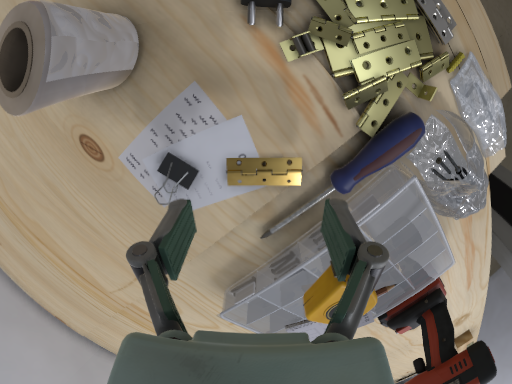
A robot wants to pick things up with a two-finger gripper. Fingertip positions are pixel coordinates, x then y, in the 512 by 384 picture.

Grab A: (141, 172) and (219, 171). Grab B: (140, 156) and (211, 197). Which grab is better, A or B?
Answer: B

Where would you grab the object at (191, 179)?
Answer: [[150, 158], [199, 194]]

